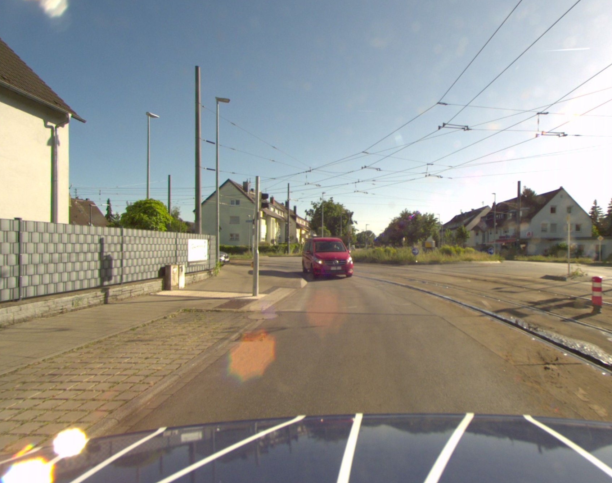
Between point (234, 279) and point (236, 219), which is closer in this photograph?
point (234, 279)

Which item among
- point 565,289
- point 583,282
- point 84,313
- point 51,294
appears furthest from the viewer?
point 583,282

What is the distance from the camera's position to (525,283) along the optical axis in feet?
40.6

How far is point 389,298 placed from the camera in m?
9.84

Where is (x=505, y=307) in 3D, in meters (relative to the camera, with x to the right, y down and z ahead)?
(5.22, 1.73, 7.74)

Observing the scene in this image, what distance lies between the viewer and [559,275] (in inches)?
582

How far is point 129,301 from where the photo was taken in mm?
9498

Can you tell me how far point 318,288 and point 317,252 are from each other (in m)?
4.41

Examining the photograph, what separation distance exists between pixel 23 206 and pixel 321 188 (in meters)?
18.7

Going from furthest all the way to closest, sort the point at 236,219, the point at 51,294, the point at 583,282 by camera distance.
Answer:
the point at 236,219 → the point at 583,282 → the point at 51,294

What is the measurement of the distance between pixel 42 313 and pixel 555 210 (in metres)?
60.1

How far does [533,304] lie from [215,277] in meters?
12.0

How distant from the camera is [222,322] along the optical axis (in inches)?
300

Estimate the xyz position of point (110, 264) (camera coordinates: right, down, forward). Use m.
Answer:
(-4.67, 0.58, 8.99)

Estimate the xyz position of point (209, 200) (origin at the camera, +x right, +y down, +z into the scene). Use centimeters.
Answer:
(-1471, -657, 5620)

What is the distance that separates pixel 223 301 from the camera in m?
9.99

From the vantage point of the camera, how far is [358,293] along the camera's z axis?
11086 mm

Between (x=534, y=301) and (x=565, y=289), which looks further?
(x=565, y=289)

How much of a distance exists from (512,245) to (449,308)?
47.6 meters

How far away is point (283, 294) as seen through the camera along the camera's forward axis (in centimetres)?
1130

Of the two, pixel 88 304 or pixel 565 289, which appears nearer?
pixel 88 304

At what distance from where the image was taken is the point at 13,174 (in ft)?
43.0

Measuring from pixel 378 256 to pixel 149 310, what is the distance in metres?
20.3
